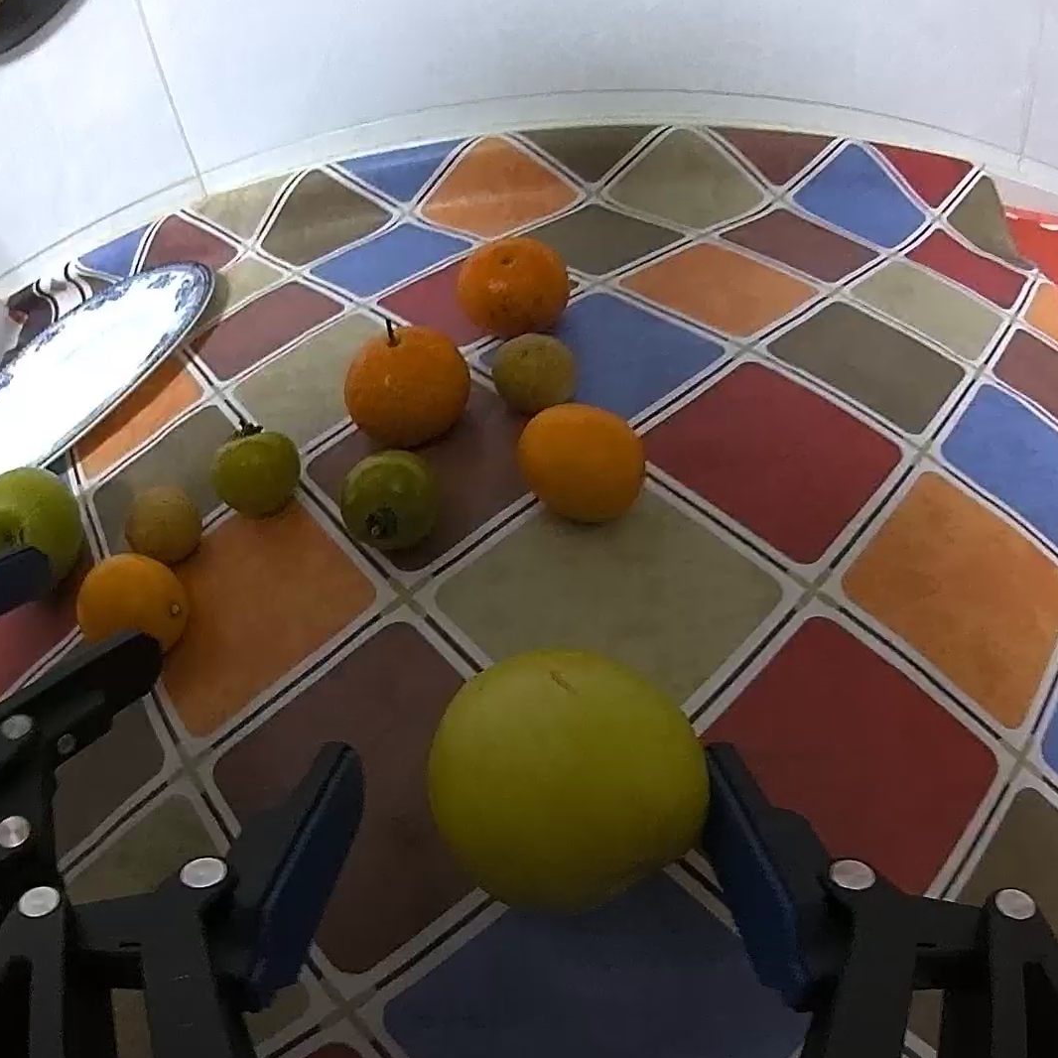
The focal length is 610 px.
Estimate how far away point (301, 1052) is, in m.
0.101
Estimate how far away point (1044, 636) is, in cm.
13.4
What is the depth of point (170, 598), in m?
0.153
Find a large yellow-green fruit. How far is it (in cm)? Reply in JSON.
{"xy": [565, 769], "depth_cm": 9.1}
